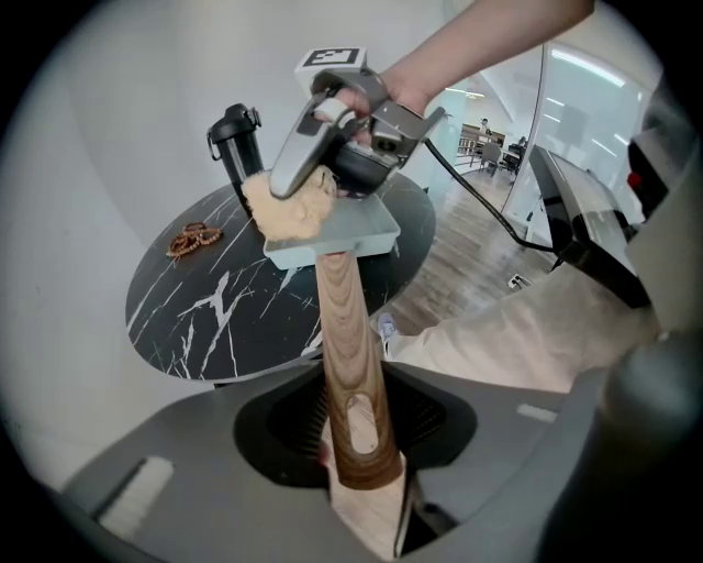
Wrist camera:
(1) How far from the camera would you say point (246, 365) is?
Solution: 13.2 centimetres.
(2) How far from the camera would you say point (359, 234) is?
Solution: 23.5 centimetres.
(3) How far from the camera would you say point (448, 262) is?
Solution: 117.3 centimetres.
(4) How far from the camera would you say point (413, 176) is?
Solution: 156.8 centimetres.
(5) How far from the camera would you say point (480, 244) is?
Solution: 129.3 centimetres.
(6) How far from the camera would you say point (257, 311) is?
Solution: 16.9 centimetres.
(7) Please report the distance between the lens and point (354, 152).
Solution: 14.1 centimetres.
